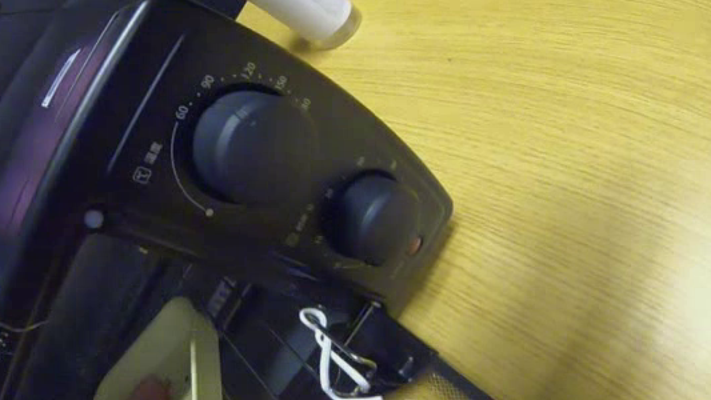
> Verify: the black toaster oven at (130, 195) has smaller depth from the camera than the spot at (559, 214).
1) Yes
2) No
1) Yes
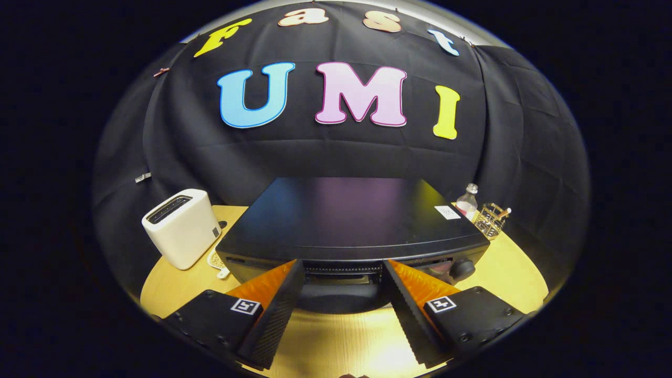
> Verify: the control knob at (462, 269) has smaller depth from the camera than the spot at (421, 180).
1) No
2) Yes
2) Yes
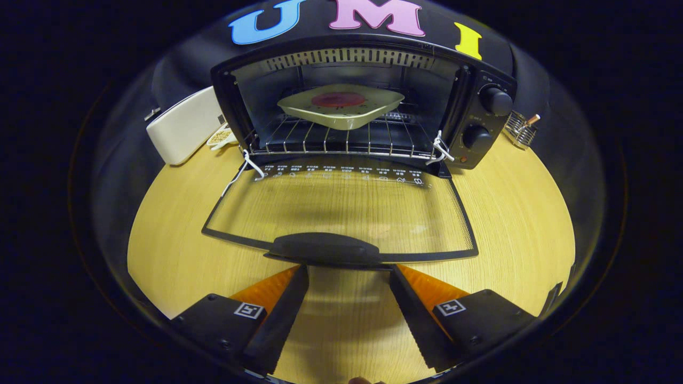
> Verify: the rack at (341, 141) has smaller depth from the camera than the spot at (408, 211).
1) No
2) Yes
1) No
